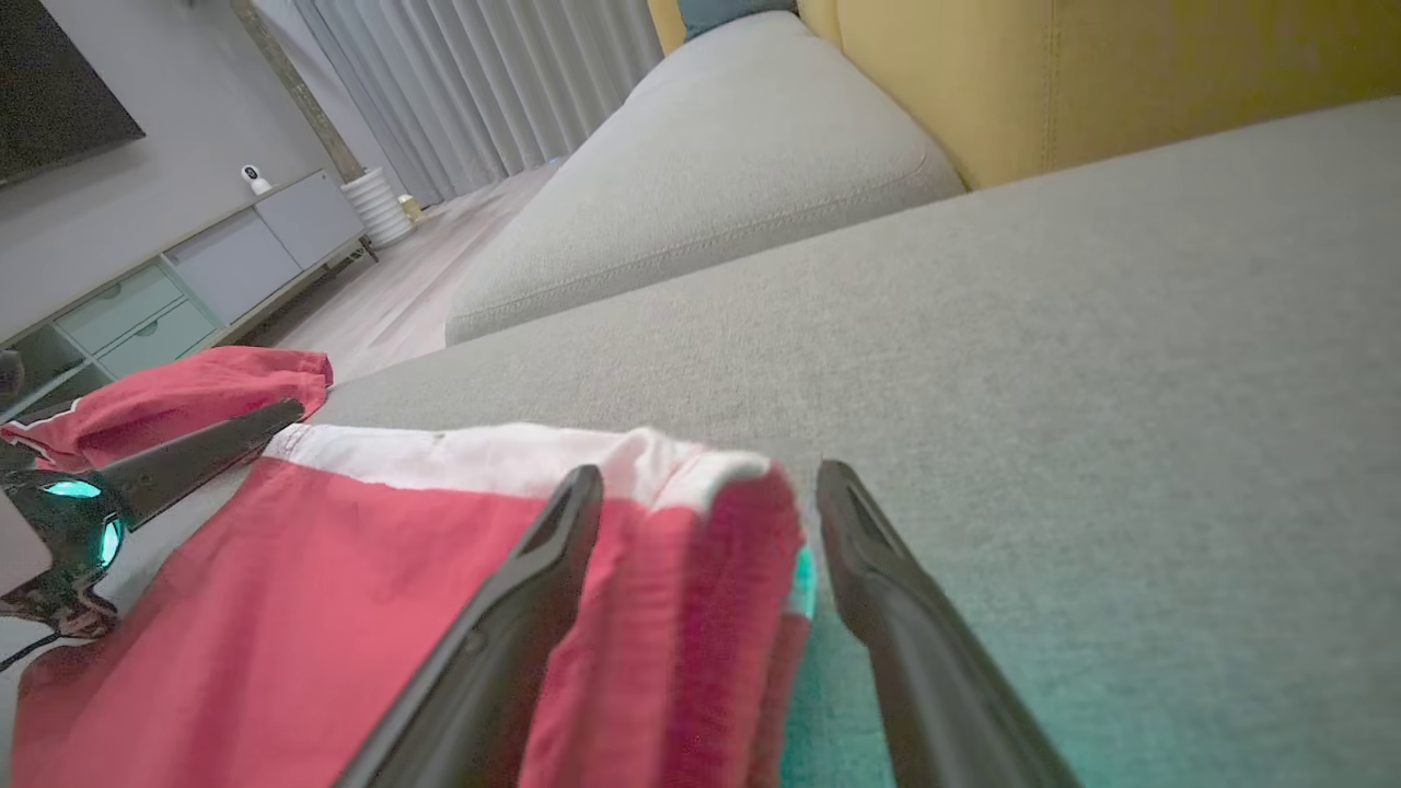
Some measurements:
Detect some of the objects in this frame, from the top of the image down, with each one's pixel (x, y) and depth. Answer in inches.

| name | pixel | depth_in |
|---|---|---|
| yellow cushion | [1010, 90] | 15.4 |
| gray curtain | [460, 96] | 129.7 |
| white ribbed pot | [382, 213] | 118.5 |
| gray TV cabinet | [207, 287] | 79.0 |
| gray sofa | [1137, 417] | 5.4 |

